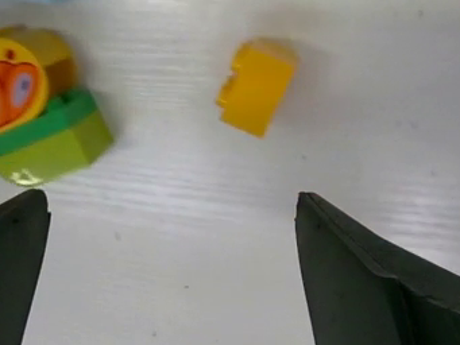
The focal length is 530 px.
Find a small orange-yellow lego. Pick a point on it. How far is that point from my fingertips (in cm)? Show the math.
Where the fingertips would meet: at (168, 204), depth: about 14.9 cm
Small orange-yellow lego: at (258, 84), depth: about 20.5 cm
Ahead = object depth - fingertip depth = 20.5 - 14.9 = 5.6 cm
Right of the fingertips: about 3.2 cm
Down from the fingertips: about -3.9 cm
Distance = sqrt(ahead^2 + right^2 + down^2) = sqrt(5.6^2 + 3.2^2 + (-3.9)^2) = 7.5 cm
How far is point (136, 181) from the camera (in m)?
0.27
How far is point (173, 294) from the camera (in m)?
0.28
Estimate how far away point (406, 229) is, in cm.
24.3
